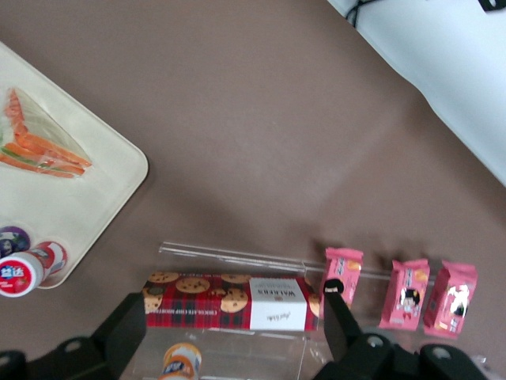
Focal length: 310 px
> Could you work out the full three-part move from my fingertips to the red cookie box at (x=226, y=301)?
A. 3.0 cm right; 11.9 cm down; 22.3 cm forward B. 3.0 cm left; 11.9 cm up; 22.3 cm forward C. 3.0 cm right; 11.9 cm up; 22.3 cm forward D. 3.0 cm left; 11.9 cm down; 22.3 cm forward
D
